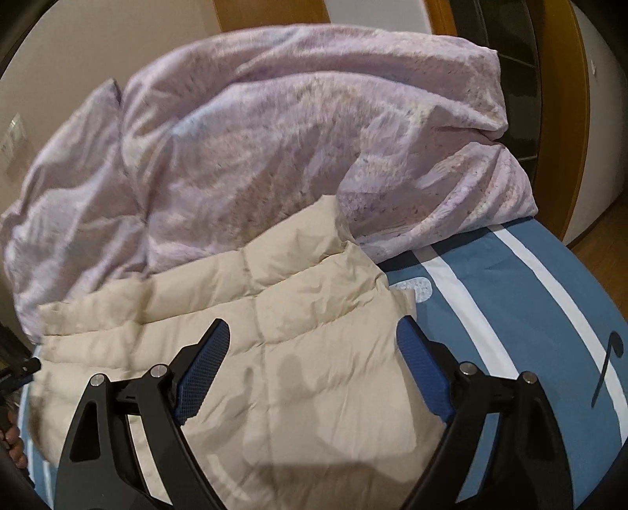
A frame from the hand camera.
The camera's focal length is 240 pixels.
Operator: Depth reading at the spot at pixel (305, 241), in centimeters?
Robot: From where the picture was taken, the spot at pixel (305, 241) is about 19.4cm away.
Operator: does the spot at pixel (465, 396) sit further than 4cm away from the lens
Robot: yes
Operator: From the camera, how far is the spot at pixel (222, 286), in centimeters?
Robot: Along the camera's viewing axis, the spot at pixel (222, 286) is 21.2cm out.
Operator: Which is closer to where the photo was taken from, the spot at pixel (466, 117) or the spot at pixel (490, 202)?
Robot: In the depth comparison of the spot at pixel (466, 117) and the spot at pixel (490, 202), the closer one is the spot at pixel (466, 117).
Operator: The spot at pixel (193, 246): more than 10cm from the lens or not?
Robot: yes
Operator: For this image, determine the depth of the spot at pixel (121, 212). [centimeters]
Robot: The camera is separated from the spot at pixel (121, 212) by 27.3cm.
Operator: Please estimate how far the spot at pixel (121, 212) lies from the spot at pixel (465, 396). [centimeters]
Robot: The segment joining the spot at pixel (121, 212) and the spot at pixel (465, 396) has a length of 41.2cm.
Operator: Length of the straight line joining the spot at pixel (305, 241) and the spot at pixel (222, 286), in centimeters?
Robot: Taking depth into account, the spot at pixel (305, 241) and the spot at pixel (222, 286) are 8.9cm apart.
